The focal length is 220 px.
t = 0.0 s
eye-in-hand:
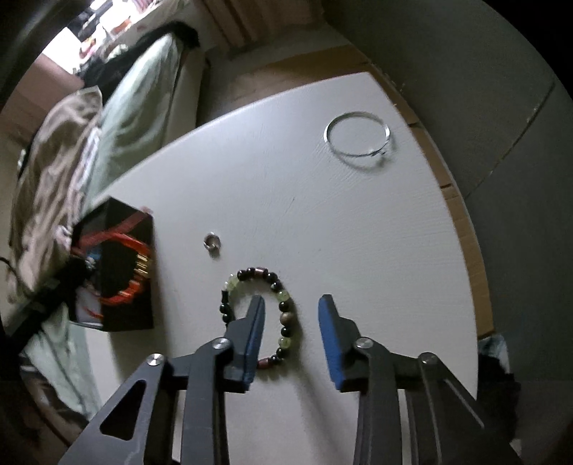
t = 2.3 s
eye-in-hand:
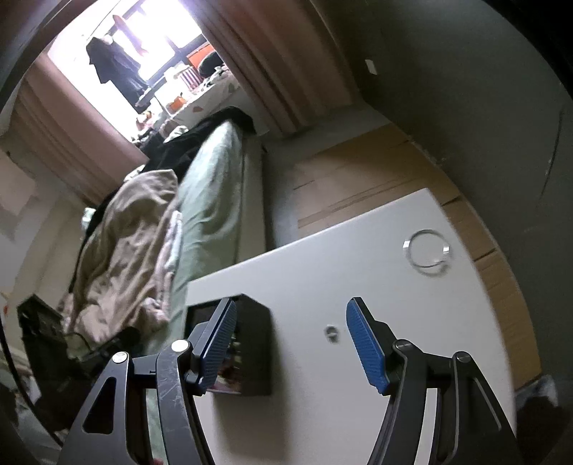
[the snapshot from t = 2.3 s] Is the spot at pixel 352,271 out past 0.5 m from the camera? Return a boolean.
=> False
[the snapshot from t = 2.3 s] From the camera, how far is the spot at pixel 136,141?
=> About 1.490 m.
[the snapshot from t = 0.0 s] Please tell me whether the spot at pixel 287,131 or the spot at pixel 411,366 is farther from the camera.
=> It would be the spot at pixel 287,131.
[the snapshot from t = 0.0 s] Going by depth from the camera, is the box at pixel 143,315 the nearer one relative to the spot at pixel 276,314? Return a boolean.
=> False
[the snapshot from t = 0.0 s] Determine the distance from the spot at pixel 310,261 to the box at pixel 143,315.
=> Estimated: 0.151 m.
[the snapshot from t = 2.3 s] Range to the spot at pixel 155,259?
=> The camera is 0.461 m from the spot at pixel 155,259.
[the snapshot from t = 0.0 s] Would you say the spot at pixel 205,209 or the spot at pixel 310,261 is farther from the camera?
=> The spot at pixel 205,209, I'd say.
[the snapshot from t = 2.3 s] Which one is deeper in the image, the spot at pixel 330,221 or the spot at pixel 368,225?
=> My answer is the spot at pixel 330,221.
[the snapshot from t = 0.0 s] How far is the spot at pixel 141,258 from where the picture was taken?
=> 0.167 m, roughly.
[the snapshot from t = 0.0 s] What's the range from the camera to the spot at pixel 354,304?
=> It's 0.123 m away.
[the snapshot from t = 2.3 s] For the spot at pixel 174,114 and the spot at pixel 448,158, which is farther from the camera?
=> Probably the spot at pixel 174,114.
